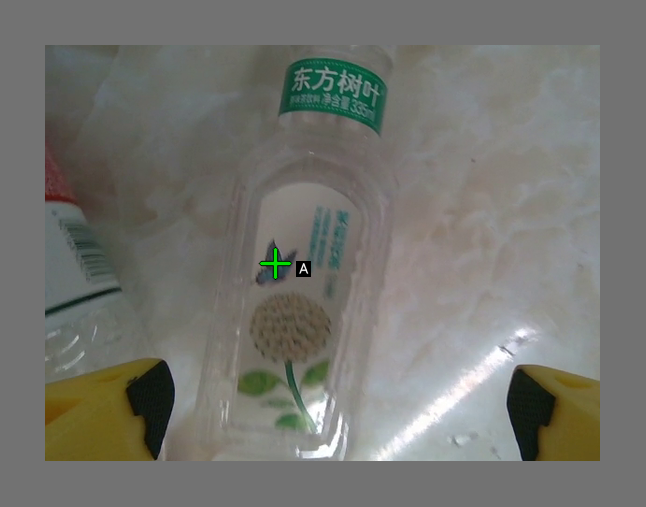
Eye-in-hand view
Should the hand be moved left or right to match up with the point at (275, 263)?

left

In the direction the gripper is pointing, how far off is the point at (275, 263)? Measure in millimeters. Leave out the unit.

29

